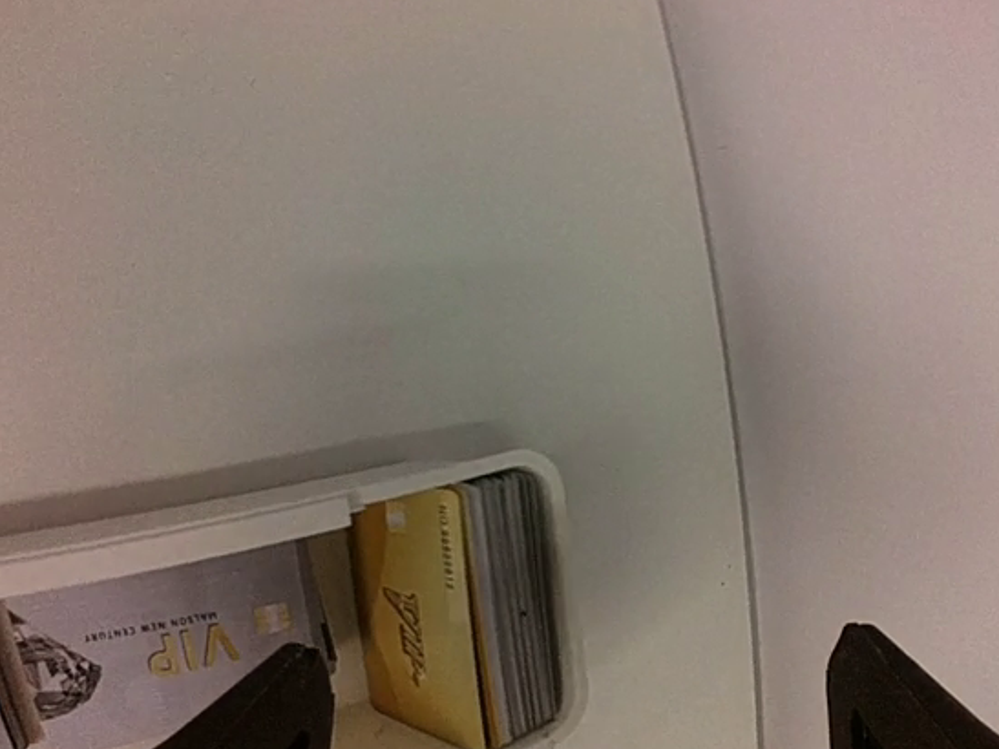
fingertip-to-gold card located at (410, 538) lateral offset: left: 4.7 centimeters
tool tip to the gold card located at (410, 538) along axis: 8.0 centimeters
